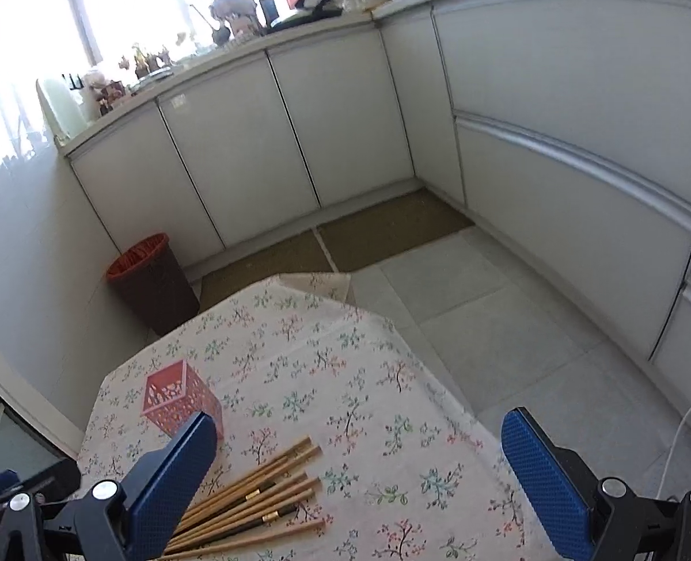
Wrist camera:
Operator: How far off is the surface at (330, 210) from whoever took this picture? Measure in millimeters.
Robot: roughly 1411 mm
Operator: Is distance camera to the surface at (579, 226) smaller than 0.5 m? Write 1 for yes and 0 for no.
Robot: 0
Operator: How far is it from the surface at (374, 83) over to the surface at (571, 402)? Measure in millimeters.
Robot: roughly 1181 mm
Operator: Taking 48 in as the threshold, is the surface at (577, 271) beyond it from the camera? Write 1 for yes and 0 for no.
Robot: 0
